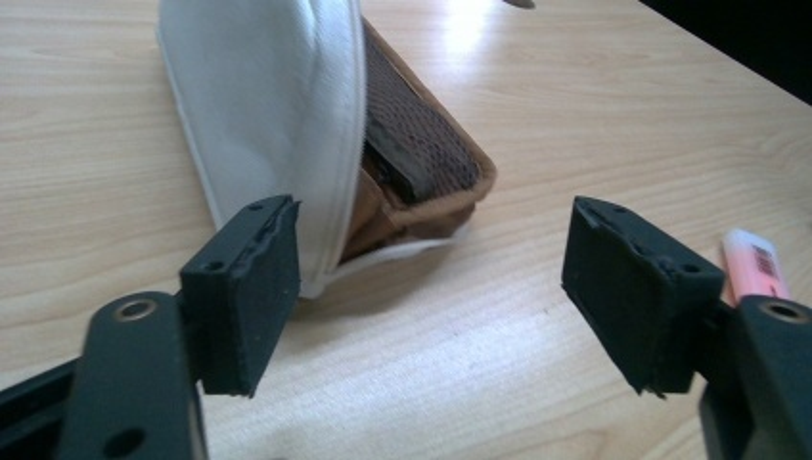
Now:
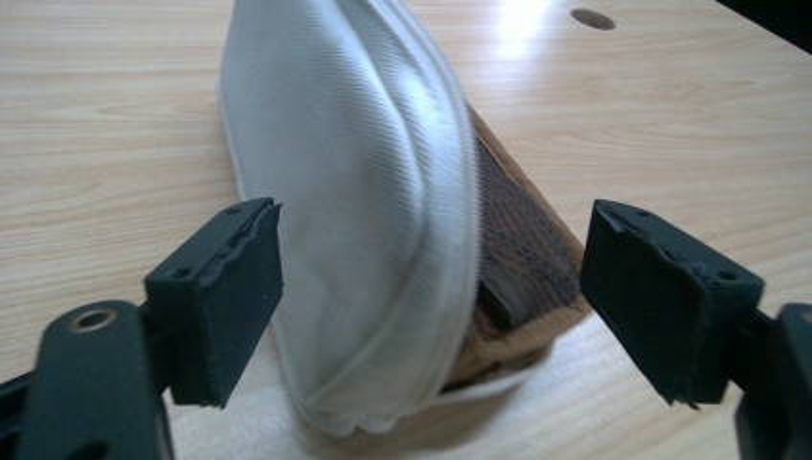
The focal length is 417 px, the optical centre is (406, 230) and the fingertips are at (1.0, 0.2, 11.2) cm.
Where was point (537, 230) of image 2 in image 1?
[441, 133]
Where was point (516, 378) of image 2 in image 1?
[424, 244]
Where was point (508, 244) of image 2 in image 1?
[412, 135]
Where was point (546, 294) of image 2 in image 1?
[447, 178]
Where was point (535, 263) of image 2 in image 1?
[436, 152]
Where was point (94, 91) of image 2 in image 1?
[28, 34]
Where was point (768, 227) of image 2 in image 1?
[651, 162]
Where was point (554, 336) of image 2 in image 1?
[453, 208]
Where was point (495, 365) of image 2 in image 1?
[403, 229]
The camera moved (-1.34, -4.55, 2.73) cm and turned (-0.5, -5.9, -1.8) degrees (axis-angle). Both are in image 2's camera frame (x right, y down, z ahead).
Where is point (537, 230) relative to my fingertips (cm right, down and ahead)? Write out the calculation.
Match in image 1: (441, 133)
Lens distortion: small
Without the rotation = (441, 133) rotated by (0.5, 5.9, 1.8) degrees = (488, 130)
Disparity in y = 130 − 230 = -100 px
Pixels from centre = 130 − 230 = -100 px
Depth = (focal length × move down − pixels from centre × move ahead) / disparity = (417 × (-4.55) − (-100) × 2.73) / (-100) = (-1897.35 − (-273)) / (-100) = -1624.35 / (-100) = 16.2 cm
Right of the camera = (x − centre x) × depth / focal length = (537 − 406) × 16.2 / 417 = 5.1 cm
Down from the camera = (y − centre y) × depth / focal length = (230 − 230) × 16.2 / 417 = 0.0 cm
Offset = (right, down, depth) − fingertips = (5.1, 0.0, 16.2) − (1.0, 0.2, 11.2) = (4.1, -0.2, 5.0) cm
Between the fingers? no
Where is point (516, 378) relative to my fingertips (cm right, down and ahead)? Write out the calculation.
Match in image 1: (424, 244)
Lens distortion: small
Without the rotation = (424, 244) rotated by (0.5, 5.9, 1.8) degrees = (467, 242)
Disparity in y = 242 − 378 = -136 px
Pixels from centre = 242 − 230 = 12 px
Depth = (focal length × move down − pixels from centre × move ahead) / disparity = (417 × (-4.55) − 12 × 2.73) / (-136) = (-1897.35 − 32.76) / (-136) = -1930.11 / (-136) = 14.2 cm
Right of the camera = (x − centre x) × depth / focal length = (516 − 406) × 14.2 / 417 = 3.7 cm
Down from the camera = (y − centre y) × depth / focal length = (378 − 230) × 14.2 / 417 = 5.0 cm
Offset = (right, down, depth) − fingertips = (3.7, 5.0, 14.2) − (1.0, 0.2, 11.2) = (2.7, 4.8, 3.0) cm
Between the fingers? no
